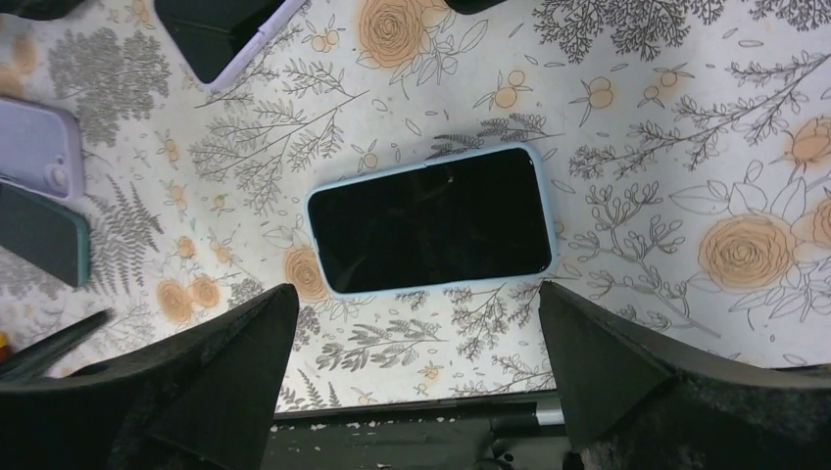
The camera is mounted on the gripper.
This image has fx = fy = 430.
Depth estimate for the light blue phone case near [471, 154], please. 9.0 inches
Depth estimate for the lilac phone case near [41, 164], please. 14.6 inches
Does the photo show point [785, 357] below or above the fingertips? below
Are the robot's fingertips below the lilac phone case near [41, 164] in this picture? yes
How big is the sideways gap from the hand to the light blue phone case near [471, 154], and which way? right: 1.1 inches
